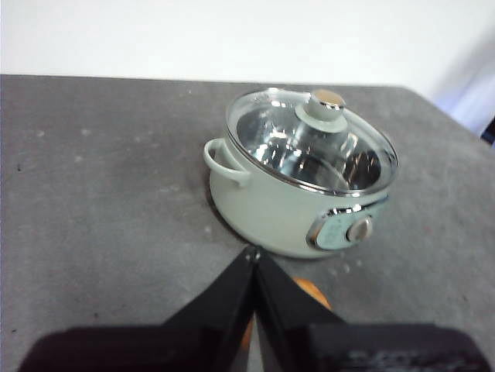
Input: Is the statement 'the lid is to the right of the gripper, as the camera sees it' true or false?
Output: True
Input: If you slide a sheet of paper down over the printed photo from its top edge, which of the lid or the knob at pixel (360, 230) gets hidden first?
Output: The lid
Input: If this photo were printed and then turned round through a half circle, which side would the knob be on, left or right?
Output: Left
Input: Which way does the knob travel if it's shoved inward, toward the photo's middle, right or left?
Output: Left
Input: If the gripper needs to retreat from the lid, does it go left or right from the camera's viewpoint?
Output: Left
